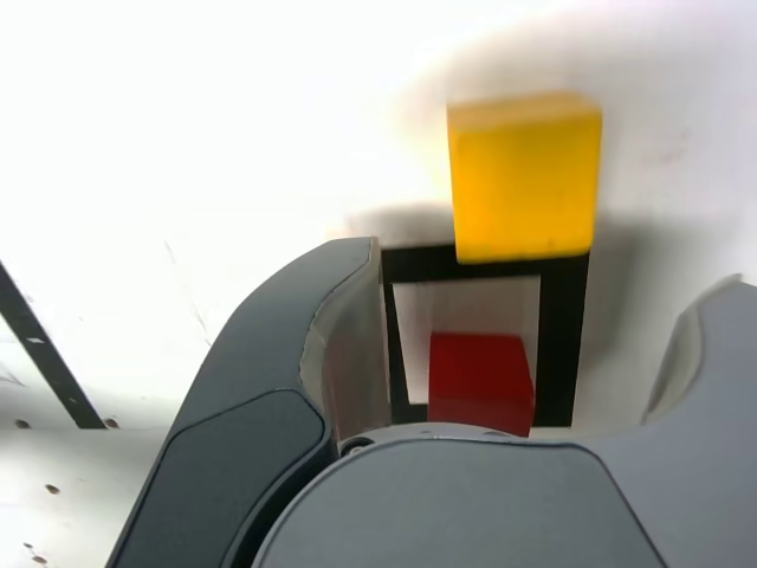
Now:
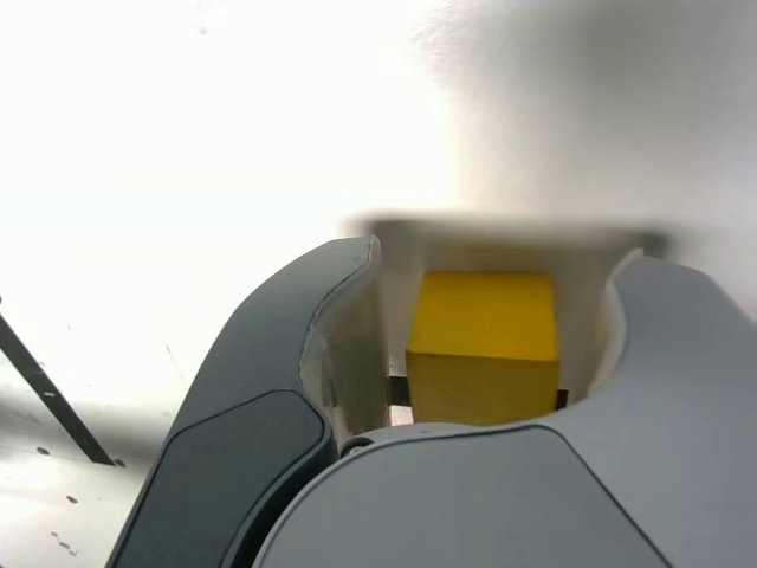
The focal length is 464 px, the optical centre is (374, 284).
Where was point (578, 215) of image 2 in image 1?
[592, 17]
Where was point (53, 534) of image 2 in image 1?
[27, 546]
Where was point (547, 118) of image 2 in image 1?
out of view
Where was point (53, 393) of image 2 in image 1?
[40, 339]
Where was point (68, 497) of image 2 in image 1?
[47, 486]
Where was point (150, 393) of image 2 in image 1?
[151, 318]
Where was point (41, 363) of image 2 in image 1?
[29, 300]
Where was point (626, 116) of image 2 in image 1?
out of view
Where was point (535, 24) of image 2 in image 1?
out of view
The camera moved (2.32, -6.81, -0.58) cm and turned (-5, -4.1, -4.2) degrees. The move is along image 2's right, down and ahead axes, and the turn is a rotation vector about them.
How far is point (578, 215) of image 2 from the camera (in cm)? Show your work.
In image 1: (592, 17)
Lens distortion: small
With the camera's turn undone = (592, 17) rotated by (5, 4.1, 4.2) degrees = (671, -32)
Parallax in y = -32 - 215 = -247 px
Pixels from centre = -32 - 284 = -316 px
Depth = (focal length · move down - pixels from centre · move ahead) / parallax = (464 · (-6.81) - (-316) · (-0.58)) / (-247) = (-3159.84 - 183.28) / (-247) = -3343.12 / (-247) = 13.5 cm
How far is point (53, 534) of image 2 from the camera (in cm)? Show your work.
In image 1: (27, 546)
Lens distortion: small
With the camera's turn undone = (27, 546) rotated by (5, 4.1, 4.2) degrees = (74, 462)
Parallax in y = 462 - 534 = -72 px
Pixels from centre = 462 - 284 = 178 px
Depth = (focal length · move down - pixels from centre · move ahead) / parallax = (464 · (-6.81) - 178 · (-0.58)) / (-72) = (-3159.84 - (-103.24)) / (-72) = -3056.6 / (-72) = 42.5 cm
